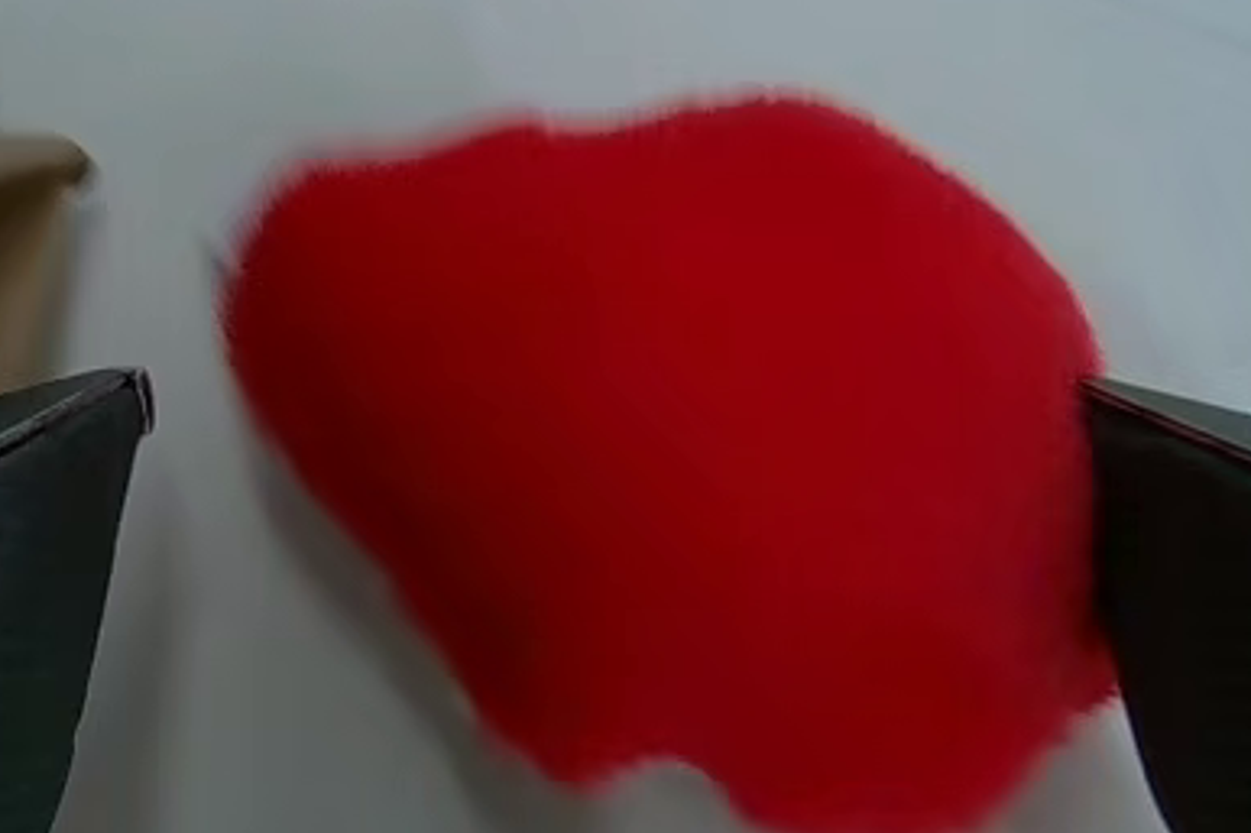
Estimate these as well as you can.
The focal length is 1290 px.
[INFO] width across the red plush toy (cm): 5.8
